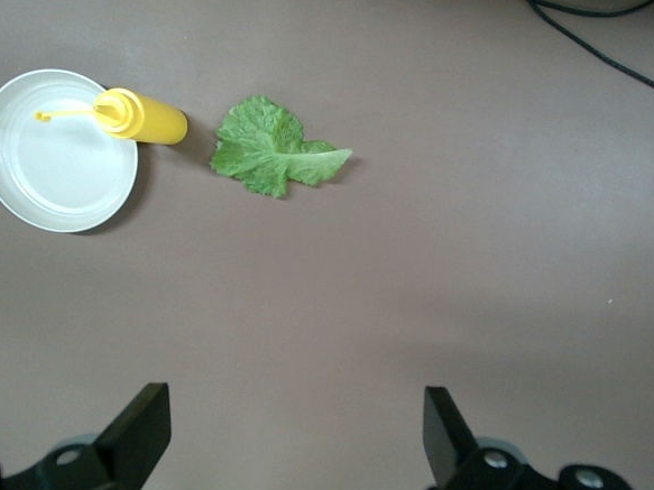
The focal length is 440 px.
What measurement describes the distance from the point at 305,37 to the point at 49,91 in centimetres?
32.5

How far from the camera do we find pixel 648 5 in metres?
0.52

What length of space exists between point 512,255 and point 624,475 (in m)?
0.37

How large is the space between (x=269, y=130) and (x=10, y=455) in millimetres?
603

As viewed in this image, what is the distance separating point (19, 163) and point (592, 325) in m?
0.79

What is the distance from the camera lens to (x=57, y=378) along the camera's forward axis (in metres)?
0.61

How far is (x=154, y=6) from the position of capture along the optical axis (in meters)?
0.53

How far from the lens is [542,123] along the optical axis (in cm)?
54.2

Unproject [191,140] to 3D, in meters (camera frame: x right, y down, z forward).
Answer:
(-0.174, -0.134, 0.554)

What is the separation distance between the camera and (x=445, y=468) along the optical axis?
12.0 centimetres

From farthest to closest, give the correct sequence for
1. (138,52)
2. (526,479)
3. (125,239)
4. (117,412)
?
1. (117,412)
2. (125,239)
3. (138,52)
4. (526,479)

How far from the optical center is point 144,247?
579 mm

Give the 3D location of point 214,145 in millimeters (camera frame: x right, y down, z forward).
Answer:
(-144, -128, 554)

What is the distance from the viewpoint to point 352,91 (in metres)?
0.54

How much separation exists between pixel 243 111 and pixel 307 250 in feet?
0.64

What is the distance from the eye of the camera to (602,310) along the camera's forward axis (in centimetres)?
58.1

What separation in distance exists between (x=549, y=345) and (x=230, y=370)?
0.44m

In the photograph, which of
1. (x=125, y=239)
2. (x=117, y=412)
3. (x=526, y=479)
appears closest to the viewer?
(x=526, y=479)

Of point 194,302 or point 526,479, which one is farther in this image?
point 194,302

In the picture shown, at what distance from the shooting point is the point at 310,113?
545 millimetres

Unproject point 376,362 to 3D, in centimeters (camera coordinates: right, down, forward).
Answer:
(6.8, 16.2, 60.0)

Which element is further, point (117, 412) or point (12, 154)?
point (117, 412)

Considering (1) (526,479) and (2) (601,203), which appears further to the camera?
(2) (601,203)
